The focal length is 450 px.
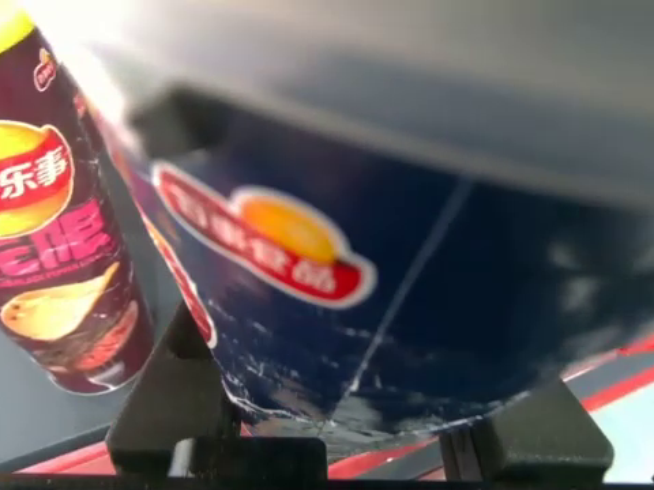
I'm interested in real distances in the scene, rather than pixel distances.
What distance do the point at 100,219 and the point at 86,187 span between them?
0.018 metres

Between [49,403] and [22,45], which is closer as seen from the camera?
[22,45]

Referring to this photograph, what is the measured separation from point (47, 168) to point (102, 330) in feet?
0.309

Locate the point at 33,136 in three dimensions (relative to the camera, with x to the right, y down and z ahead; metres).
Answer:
(-0.091, -0.034, 0.131)

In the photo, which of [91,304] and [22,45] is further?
[91,304]

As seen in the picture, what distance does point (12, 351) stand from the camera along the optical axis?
0.244 meters

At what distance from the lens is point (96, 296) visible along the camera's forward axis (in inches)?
7.50

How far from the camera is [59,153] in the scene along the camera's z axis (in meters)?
0.142

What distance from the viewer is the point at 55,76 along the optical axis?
0.432 feet

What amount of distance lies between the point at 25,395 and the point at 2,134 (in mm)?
172

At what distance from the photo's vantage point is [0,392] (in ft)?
0.751

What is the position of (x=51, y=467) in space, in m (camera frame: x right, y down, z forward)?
(-0.143, 0.115, 0.217)

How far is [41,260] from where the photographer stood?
16.2 centimetres

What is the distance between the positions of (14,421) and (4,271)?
0.114 metres

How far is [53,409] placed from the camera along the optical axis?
22.9 centimetres

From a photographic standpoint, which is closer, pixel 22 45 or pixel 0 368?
pixel 22 45

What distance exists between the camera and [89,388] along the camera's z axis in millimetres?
231
